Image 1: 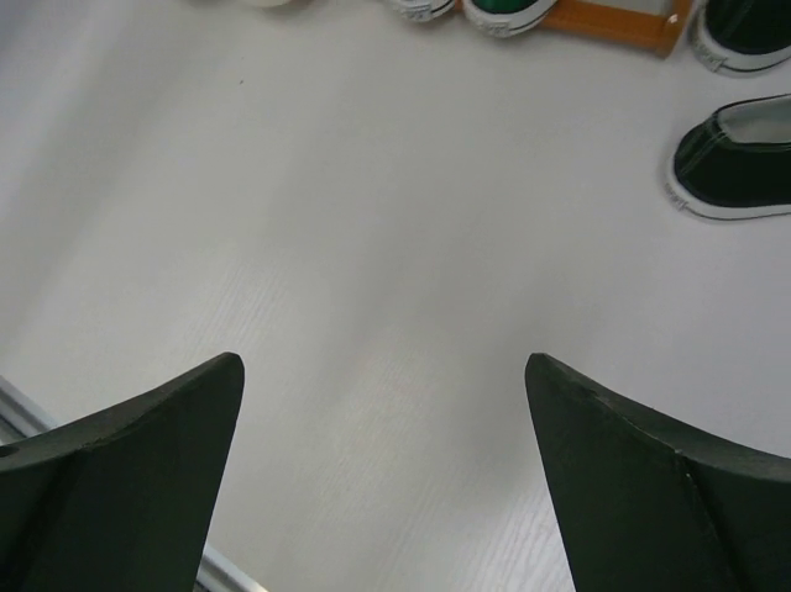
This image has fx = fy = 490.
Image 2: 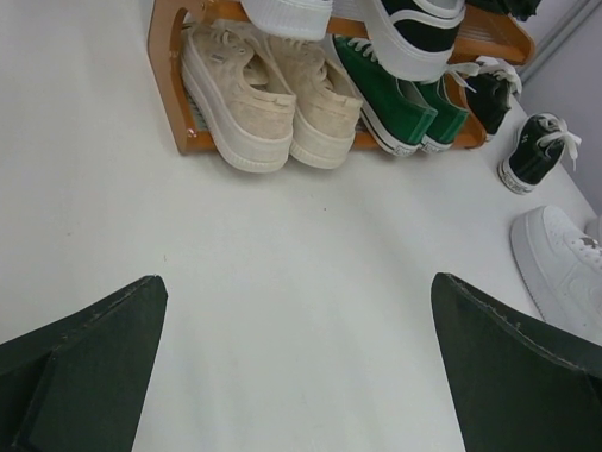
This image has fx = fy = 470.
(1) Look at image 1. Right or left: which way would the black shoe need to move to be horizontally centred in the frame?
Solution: left
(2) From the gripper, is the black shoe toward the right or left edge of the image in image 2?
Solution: right
